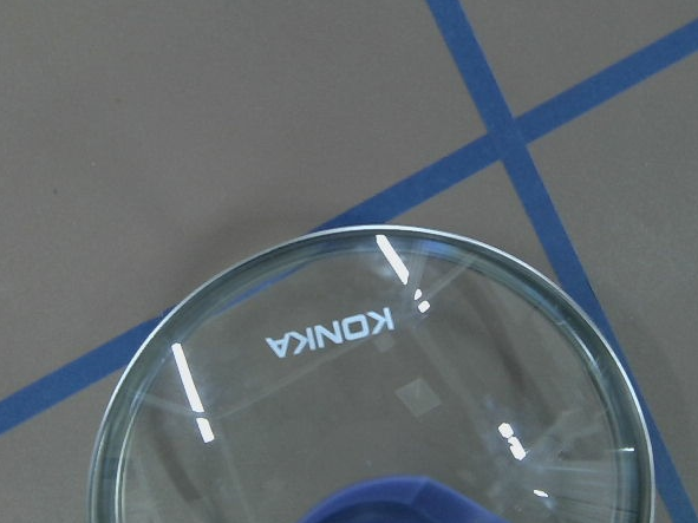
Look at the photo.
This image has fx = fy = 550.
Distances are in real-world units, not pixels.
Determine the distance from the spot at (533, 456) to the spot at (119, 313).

151 mm

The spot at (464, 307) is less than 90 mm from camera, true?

no

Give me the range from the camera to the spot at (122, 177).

180 mm

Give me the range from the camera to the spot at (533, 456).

192 mm

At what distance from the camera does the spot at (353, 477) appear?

190 mm

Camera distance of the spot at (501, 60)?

187 mm

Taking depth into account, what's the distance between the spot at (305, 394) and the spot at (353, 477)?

34 mm

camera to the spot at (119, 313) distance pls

185 mm

